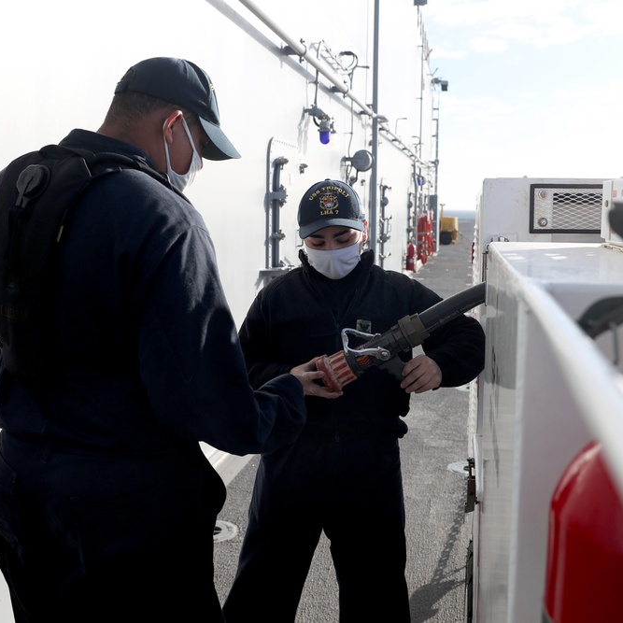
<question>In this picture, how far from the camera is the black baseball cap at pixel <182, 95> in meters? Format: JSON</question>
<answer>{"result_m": 1.91}</answer>
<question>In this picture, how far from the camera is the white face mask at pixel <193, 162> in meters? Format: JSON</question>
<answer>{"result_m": 2.01}</answer>
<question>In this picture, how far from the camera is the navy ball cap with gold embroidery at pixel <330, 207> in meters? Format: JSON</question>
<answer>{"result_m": 2.48}</answer>
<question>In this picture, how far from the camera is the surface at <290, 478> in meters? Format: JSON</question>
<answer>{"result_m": 2.33}</answer>
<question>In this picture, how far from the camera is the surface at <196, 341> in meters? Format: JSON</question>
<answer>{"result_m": 1.74}</answer>
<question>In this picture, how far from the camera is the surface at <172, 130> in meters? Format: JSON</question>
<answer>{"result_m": 1.94}</answer>
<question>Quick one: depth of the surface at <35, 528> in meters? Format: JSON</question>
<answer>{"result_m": 1.78}</answer>
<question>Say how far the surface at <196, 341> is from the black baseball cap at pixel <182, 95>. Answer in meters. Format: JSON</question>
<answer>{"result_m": 0.49}</answer>
